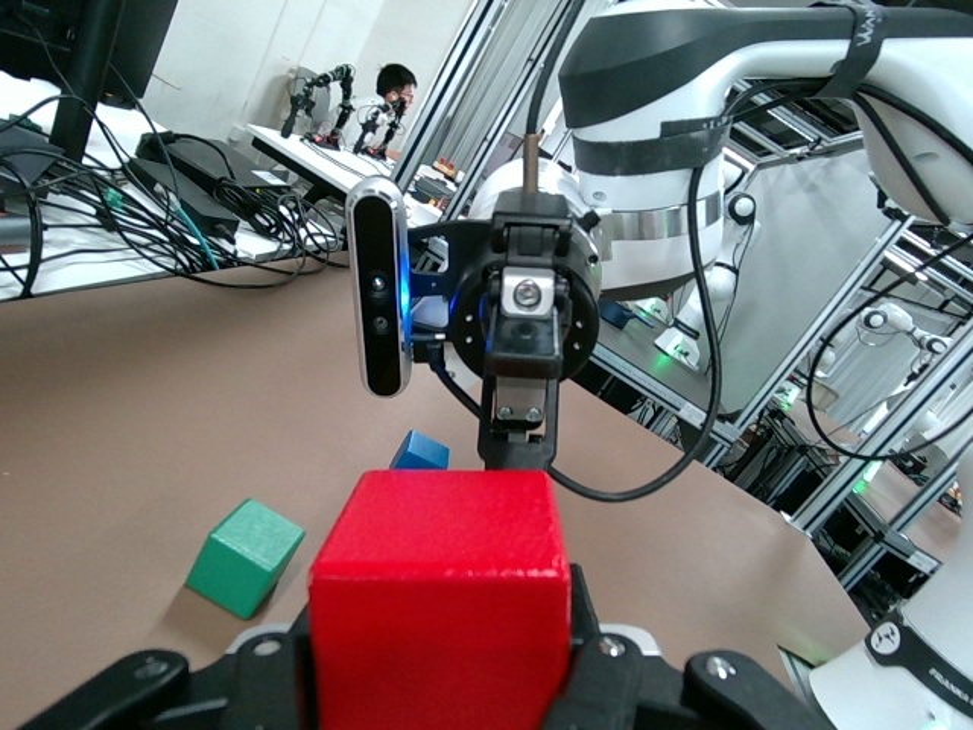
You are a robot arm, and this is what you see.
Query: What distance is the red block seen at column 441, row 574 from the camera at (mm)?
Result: About 104 mm
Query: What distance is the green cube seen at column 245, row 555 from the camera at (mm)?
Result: About 385 mm
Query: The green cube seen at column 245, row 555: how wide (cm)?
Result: About 5.3 cm
